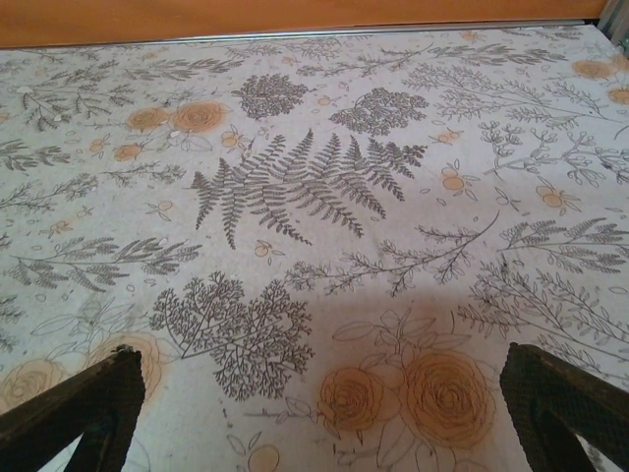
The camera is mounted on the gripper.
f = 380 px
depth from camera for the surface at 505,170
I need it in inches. 9.5 in
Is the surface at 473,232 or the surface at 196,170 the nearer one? the surface at 473,232
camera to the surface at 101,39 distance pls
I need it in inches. 16.1 in
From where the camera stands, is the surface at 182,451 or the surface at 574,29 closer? the surface at 182,451
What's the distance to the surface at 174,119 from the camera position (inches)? 11.4 in
